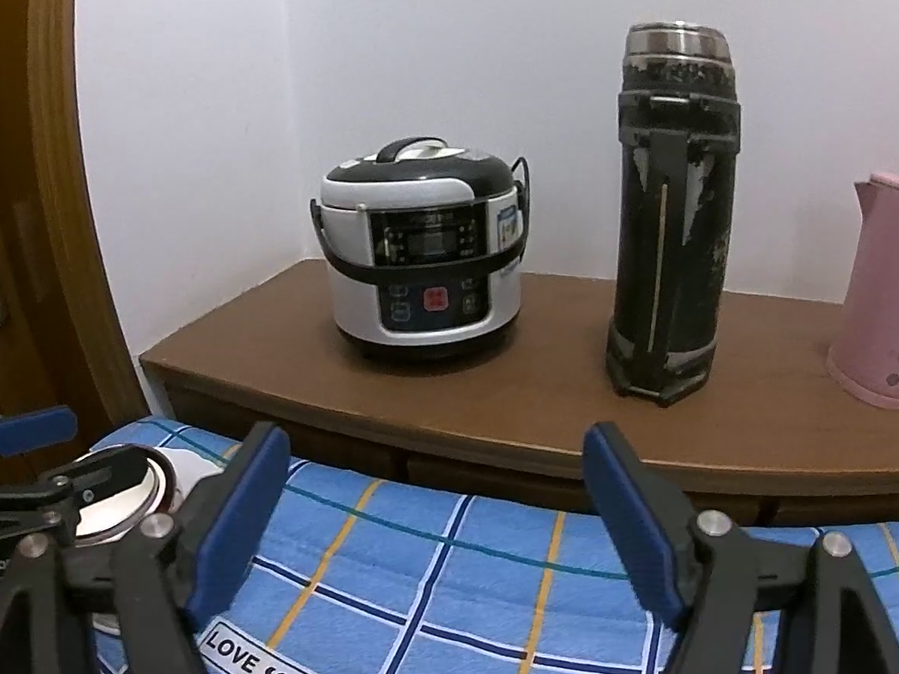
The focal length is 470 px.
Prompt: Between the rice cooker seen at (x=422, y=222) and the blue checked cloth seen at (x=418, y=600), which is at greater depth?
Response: the rice cooker

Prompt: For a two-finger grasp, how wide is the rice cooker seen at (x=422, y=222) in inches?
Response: 7.7in

